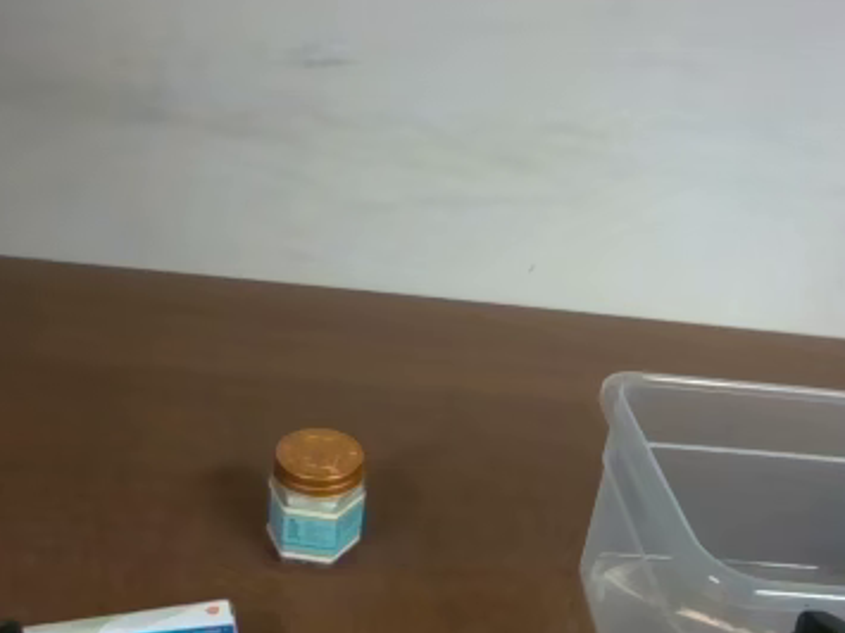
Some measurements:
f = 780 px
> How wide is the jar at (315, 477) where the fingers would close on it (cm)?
3.9 cm
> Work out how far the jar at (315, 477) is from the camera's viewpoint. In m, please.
0.331 m
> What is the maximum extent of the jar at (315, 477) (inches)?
2.4 in
